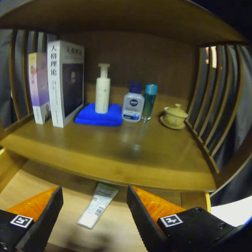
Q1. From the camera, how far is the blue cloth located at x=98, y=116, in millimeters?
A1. 366 mm

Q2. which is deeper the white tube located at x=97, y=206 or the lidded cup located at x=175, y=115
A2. the lidded cup

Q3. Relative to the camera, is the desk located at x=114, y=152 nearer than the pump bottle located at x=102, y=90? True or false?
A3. true

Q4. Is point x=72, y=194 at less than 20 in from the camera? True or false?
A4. true

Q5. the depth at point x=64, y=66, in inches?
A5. 10.5 in

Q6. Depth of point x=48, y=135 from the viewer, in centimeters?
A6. 28.6 cm

